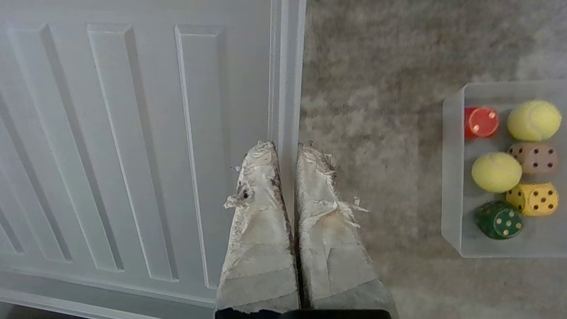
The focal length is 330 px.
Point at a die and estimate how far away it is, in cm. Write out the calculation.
Position in the image: (535, 158)
Edge pixels: (533, 143), (533, 173)
Size in the image = 173 - 143 = 30 px
Physical size ~ 4.8 cm
Distance = focal length * physical size / size in the image = 330 * 4.8 / 30 = 52.8 cm
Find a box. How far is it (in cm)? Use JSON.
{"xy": [454, 192], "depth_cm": 52.1}
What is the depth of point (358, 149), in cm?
57.7
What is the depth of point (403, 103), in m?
0.57
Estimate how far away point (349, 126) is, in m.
0.58
